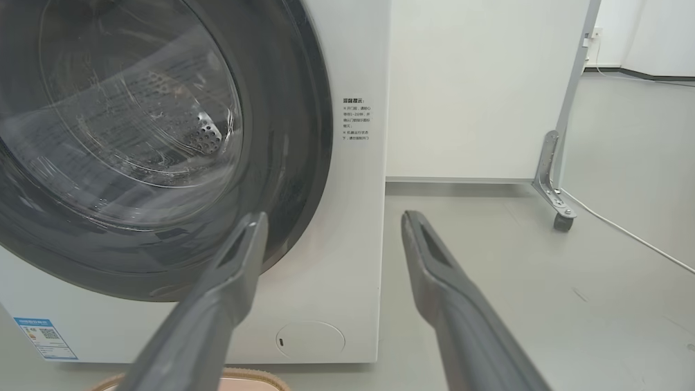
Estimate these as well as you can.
Q1. What depth would a depth sensor at the camera report for point x=1, y=9?
A1. About 33.2 centimetres

Q2. From the camera, how far is point x=16, y=136?
A2. About 40.6 centimetres

Q3. please estimate depth for point x=51, y=277
A3. About 47.3 centimetres

Q4. What is the distance between point x=614, y=212 and point x=79, y=203, measured point to point?
A4. About 131.7 centimetres

Q5. Need to know the nearer one: point x=614, y=212 or point x=79, y=203.
A5. Point x=79, y=203

Q6. What's the camera depth reading for point x=120, y=62?
A6. About 38.9 centimetres

Q7. Judging from the image, how far is point x=16, y=136 from point x=1, y=9?
A7. About 14.8 centimetres

